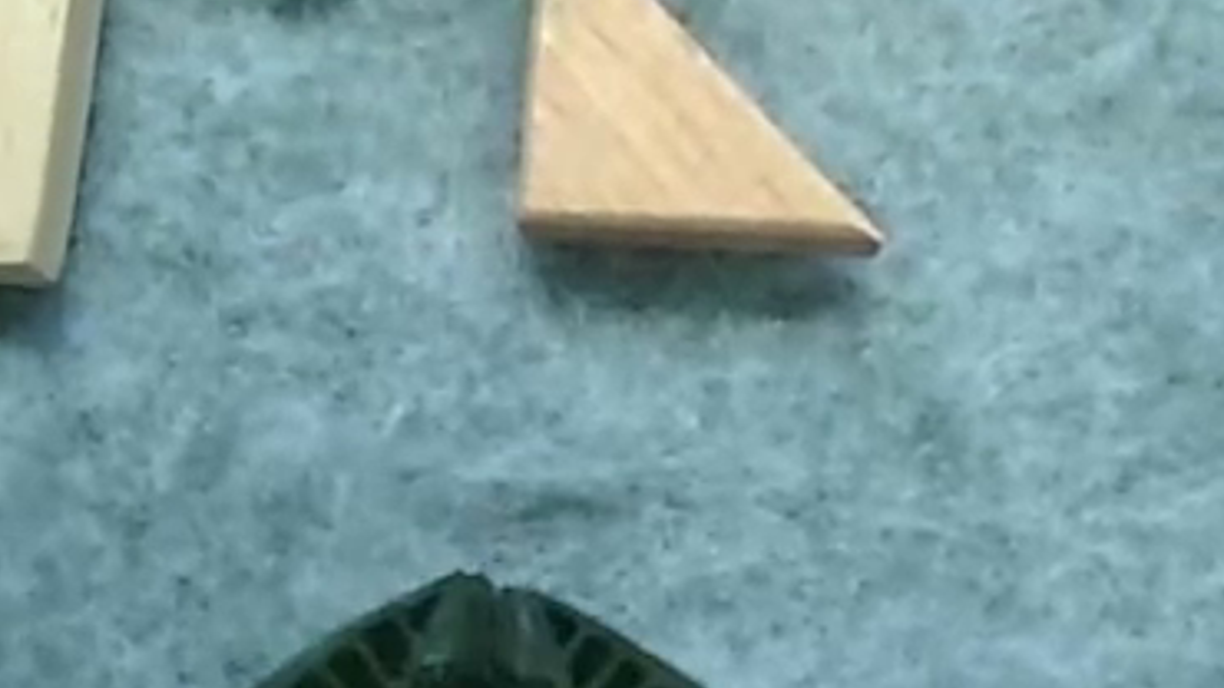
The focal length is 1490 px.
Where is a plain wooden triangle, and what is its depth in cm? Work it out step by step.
Location: (643, 140)
Edges: (541, 238), (717, 68)
Apparent size = √((717 - 541)² + (238 - 68)²) = 245 px
Actual size ≈ 2.4 cm
Distance from the camera = focal length · actual size / apparent size = 1490 · 2.4 / 245 = 14.6 cm
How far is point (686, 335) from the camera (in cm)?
15.0
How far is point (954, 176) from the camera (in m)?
0.153
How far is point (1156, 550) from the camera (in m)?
0.145
